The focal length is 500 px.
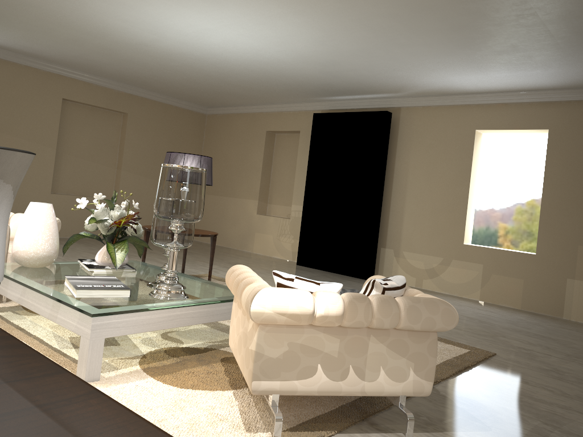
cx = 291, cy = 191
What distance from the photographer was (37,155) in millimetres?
6788

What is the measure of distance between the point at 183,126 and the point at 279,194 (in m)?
2.11

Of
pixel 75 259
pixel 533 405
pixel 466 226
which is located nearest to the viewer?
pixel 533 405

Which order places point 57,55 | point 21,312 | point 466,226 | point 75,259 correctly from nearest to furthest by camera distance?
point 21,312 < point 75,259 < point 466,226 < point 57,55

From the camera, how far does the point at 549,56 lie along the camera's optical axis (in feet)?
14.2

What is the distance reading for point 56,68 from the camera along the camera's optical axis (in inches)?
270

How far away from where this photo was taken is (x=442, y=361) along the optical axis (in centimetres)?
304

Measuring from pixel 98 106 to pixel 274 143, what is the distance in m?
2.70

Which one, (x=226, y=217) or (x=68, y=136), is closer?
(x=68, y=136)

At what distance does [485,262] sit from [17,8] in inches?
214

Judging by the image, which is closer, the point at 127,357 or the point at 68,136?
the point at 127,357

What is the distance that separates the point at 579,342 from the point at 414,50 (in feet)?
9.29

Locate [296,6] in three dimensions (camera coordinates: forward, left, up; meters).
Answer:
(3.87, -0.04, 1.42)

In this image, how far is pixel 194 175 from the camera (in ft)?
8.40

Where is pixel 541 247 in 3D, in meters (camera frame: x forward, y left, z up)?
(5.31, -2.63, -0.59)

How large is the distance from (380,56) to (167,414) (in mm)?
3896

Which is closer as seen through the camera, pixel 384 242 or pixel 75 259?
pixel 75 259

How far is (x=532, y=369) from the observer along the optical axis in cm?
316

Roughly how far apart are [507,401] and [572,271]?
3.13 meters

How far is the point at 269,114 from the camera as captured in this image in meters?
7.99

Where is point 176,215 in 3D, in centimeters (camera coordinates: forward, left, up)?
(252, 57, -12)

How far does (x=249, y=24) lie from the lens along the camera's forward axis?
4.39 metres

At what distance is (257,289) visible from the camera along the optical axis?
183 centimetres
